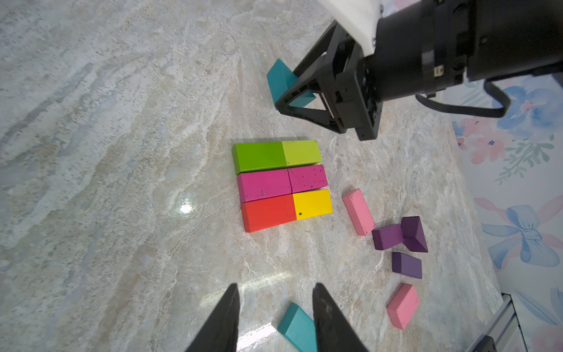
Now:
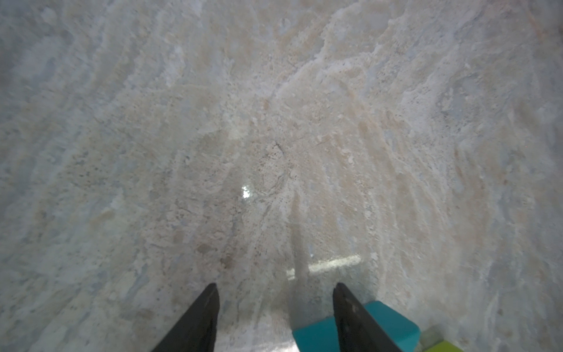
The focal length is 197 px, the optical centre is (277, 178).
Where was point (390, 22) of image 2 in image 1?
[283, 11]
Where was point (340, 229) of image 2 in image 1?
[260, 80]
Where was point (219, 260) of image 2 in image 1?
[204, 69]
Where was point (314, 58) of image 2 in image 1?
[249, 11]
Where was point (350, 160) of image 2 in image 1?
[265, 55]
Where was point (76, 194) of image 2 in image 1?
[142, 20]
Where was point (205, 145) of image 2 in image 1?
[199, 24]
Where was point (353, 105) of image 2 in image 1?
[266, 35]
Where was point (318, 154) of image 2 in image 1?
[250, 47]
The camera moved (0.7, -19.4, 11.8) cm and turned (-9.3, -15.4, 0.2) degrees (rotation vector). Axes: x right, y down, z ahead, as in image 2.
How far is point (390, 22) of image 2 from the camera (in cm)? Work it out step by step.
In image 1: (283, 11)
Lens distortion: small, but non-square pixels can throw off triangulation
Estimated depth ≈ 14.0 cm
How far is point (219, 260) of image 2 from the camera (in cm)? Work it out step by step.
In image 1: (204, 69)
Lens distortion: small, but non-square pixels can throw off triangulation
Estimated depth ≈ 10.3 cm
